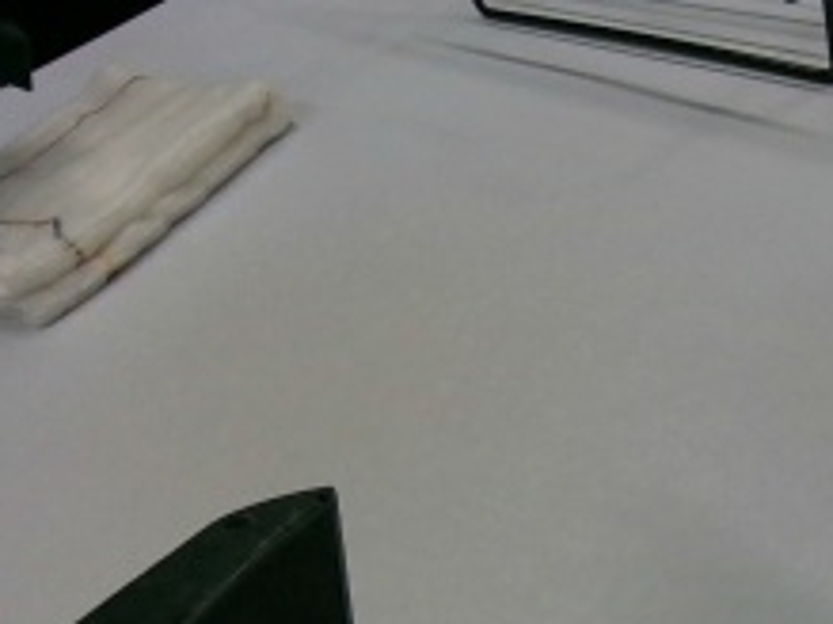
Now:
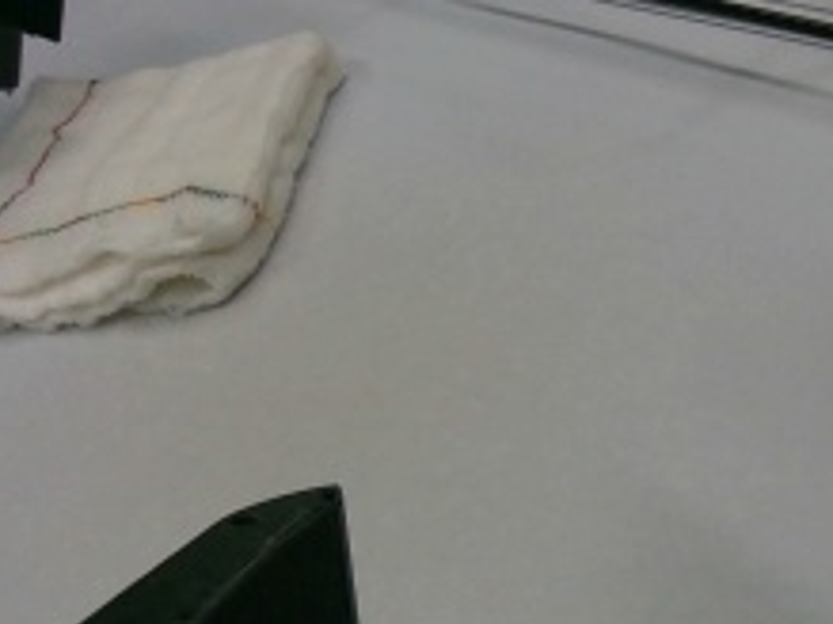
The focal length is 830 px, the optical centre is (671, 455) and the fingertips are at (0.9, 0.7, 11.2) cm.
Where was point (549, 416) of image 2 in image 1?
[528, 423]
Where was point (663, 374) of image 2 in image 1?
[636, 385]
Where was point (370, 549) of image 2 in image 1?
[358, 545]
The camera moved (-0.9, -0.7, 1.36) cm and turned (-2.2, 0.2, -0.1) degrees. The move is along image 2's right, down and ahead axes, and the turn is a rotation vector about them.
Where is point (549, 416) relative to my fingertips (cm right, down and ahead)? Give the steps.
Same point in image 1: (528, 423)
Lens distortion: small
With the camera's turn undone = (528, 423) rotated by (2.2, -0.2, 0.1) degrees = (525, 391)
Shift in y = 391 − 416 = -25 px
Pixels from centre = 391 − 455 = -64 px
Depth = (focal length × move down − pixels from centre × move ahead) / shift = (830 × (-0.7) − (-64) × 1.36) / (-25) = (-581 − (-87.04)) / (-25) = -493.96 / (-25) = 19.8 cm
Right of the camera = (x − centre x) × depth / focal length = (549 − 671) × 19.8 / 830 = -2.9 cm
Down from the camera = (y − centre y) × depth / focal length = (416 − 455) × 19.8 / 830 = -0.9 cm
From the fingertips = (right, down, depth) − fingertips = (-2.9, -0.9, 19.8) − (0.9, 0.7, 11.2) = (-3.8, -1.6, 8.6) cm
If I closed now, would that point be between the fingertips? no
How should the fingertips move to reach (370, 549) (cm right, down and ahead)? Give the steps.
Same point in image 1: (358, 545)
Lens distortion: small
With the camera's turn undone = (358, 545) rotated by (2.2, -0.2, 0.1) degrees = (356, 512)
Shift in y = 512 − 549 = -37 px
Pixels from centre = 512 − 455 = 57 px
Depth = (focal length × move down − pixels from centre × move ahead) / shift = (830 × (-0.7) − 57 × 1.36) / (-37) = (-581 − 77.52) / (-37) = -658.52 / (-37) = 17.8 cm
Right of the camera = (x − centre x) × depth / focal length = (370 − 671) × 17.8 / 830 = -6.5 cm
Down from the camera = (y − centre y) × depth / focal length = (549 − 455) × 17.8 / 830 = 2.0 cm
From the fingertips = (right, down, depth) − fingertips = (-6.5, 2.0, 17.8) − (0.9, 0.7, 11.2) = (-7.4, 1.3, 6.6) cm
If I closed now, would that point be between the fingertips? no
